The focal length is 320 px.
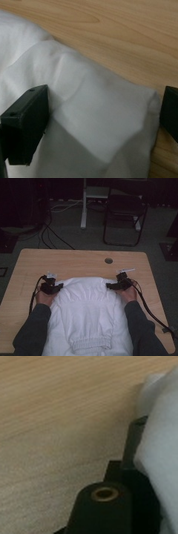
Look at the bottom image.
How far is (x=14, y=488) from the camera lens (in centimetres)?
11.1

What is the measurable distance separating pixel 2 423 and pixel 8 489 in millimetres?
25

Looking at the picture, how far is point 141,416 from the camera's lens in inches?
4.31

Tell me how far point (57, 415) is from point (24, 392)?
0.63 inches

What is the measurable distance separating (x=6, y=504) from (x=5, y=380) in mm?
49

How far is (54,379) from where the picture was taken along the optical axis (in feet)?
0.424

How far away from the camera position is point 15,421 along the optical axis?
4.81 inches

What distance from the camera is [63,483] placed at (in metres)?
0.110

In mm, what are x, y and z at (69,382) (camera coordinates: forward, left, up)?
(128, 7, 24)

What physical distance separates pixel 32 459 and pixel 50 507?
0.018 metres

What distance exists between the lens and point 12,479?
0.369 feet

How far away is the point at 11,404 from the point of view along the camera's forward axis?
125 mm

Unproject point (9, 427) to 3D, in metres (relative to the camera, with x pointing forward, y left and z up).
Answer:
(0.121, 0.027, 0.006)

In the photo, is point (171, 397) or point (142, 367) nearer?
point (171, 397)

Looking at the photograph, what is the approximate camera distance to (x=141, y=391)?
0.123m

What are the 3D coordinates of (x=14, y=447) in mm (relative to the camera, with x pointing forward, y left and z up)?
(117, 25, -1)

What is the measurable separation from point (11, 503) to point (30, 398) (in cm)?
4.0

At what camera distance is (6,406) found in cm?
12.5
